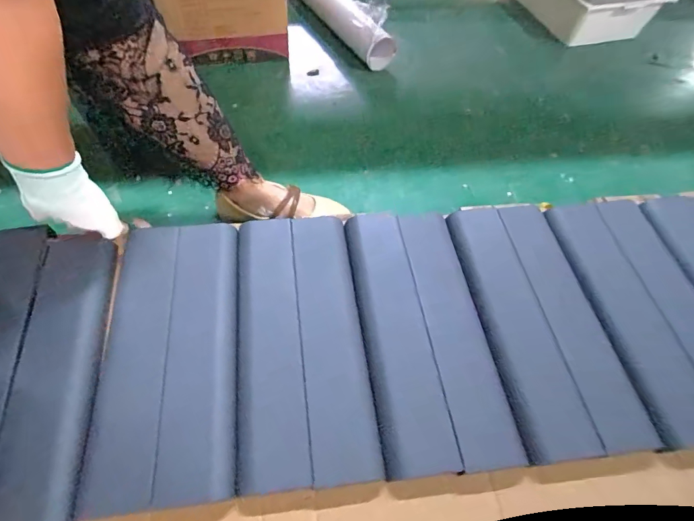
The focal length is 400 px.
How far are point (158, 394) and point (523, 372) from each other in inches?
15.54

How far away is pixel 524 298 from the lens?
0.505 m

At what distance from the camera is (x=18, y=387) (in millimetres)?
413

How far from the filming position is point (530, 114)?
43.66 inches

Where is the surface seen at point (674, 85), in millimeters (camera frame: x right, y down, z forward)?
(942, -503, 1177)

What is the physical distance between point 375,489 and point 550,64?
4.001ft

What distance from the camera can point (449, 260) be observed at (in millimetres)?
542

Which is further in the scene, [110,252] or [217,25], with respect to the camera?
[217,25]

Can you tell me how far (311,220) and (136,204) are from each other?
38.0 centimetres

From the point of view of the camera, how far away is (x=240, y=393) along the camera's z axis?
43.3cm

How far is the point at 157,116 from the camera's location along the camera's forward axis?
491 millimetres

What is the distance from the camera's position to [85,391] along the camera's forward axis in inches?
16.96

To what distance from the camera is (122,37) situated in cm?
40.4

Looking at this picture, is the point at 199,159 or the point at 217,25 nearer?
the point at 199,159

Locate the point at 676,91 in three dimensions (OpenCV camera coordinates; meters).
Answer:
(0.956, -0.493, 1.189)

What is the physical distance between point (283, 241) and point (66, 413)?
0.302m

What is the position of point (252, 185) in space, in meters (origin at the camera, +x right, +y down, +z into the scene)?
(-0.152, -0.120, 0.637)

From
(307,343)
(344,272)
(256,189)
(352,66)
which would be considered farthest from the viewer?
(352,66)

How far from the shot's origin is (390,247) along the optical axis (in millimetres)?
543

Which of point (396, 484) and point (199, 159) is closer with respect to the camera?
point (396, 484)

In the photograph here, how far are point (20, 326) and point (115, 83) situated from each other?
29.6cm

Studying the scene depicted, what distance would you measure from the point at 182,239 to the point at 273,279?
0.440ft

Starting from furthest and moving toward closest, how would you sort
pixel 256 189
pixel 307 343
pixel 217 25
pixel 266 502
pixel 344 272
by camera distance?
pixel 217 25, pixel 256 189, pixel 344 272, pixel 307 343, pixel 266 502
